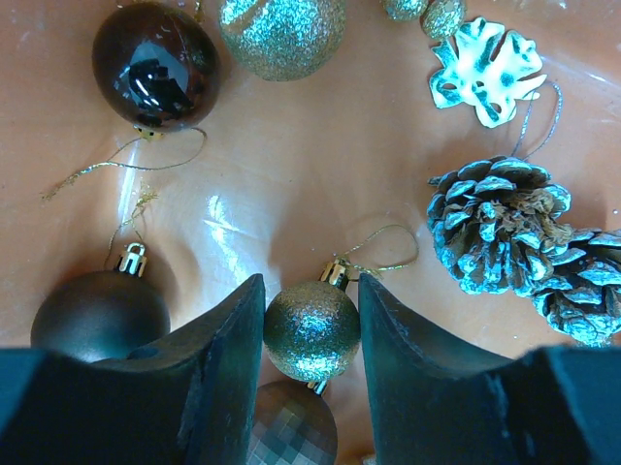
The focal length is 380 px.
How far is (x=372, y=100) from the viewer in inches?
5.42

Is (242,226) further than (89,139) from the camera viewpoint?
Yes

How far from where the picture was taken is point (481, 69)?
127 mm

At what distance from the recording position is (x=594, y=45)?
12.7cm

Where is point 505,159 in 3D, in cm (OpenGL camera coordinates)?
(5.8, 2.4, -11.5)

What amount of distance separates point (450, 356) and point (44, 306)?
0.137m

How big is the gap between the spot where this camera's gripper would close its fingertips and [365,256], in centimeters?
2.8

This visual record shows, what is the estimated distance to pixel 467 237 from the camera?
0.117 metres

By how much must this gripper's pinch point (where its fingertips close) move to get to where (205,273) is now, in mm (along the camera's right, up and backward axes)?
(-46, 3, -16)

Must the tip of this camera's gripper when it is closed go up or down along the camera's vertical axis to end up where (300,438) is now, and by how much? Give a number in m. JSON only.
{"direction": "down", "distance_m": 0.060}

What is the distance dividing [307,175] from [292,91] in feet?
0.104

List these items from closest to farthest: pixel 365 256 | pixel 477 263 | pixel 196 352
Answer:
pixel 196 352 < pixel 477 263 < pixel 365 256

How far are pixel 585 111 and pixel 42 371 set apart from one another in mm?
168

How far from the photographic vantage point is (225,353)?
0.078 m

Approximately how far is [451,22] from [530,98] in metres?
0.039

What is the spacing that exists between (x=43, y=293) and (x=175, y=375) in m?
0.132

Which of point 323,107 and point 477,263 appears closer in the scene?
point 477,263

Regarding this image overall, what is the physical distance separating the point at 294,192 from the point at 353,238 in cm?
3.1

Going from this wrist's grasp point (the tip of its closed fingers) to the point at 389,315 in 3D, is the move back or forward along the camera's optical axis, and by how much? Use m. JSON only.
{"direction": "back", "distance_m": 0.050}

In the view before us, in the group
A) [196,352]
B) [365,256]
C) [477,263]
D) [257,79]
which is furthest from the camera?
[365,256]

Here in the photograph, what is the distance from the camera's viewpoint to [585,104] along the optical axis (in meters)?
0.134

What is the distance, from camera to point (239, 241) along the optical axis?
6.24 inches

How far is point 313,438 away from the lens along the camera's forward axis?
0.493 ft

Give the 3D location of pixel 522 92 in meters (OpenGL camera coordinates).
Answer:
(0.072, 0.050, -0.130)

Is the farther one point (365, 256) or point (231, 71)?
point (365, 256)

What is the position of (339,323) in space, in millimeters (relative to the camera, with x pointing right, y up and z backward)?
(8, -29, -127)

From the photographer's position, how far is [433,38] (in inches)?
4.92
